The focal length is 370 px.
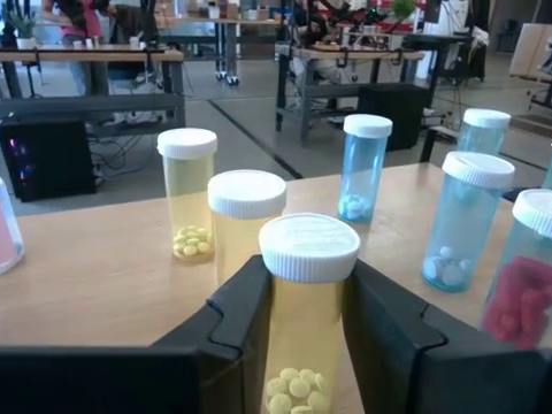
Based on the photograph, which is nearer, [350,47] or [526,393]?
[526,393]

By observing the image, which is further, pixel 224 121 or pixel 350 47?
pixel 224 121

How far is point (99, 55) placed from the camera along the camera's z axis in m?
2.568

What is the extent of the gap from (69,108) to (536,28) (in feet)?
18.860

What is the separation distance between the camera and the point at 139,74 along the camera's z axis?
124.27 inches

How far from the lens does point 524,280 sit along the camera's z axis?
130 millimetres

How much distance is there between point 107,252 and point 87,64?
3.200 metres

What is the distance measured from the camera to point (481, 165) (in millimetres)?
154

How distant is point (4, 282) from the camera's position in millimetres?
169

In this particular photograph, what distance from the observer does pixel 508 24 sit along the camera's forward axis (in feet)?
17.152

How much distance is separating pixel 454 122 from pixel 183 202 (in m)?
4.397

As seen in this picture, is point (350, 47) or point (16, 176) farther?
point (350, 47)

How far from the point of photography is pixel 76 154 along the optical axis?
2.487 metres

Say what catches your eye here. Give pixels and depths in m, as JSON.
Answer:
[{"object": "shelf", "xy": [90, 259], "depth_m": 0.188}]

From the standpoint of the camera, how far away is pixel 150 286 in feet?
0.561

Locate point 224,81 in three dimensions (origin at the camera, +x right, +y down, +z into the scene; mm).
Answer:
(-748, -1841, 5462)

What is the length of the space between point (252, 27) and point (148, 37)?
2.752m

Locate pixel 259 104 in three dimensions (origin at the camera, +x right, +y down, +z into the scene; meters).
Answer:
(-0.211, -1.303, 4.734)
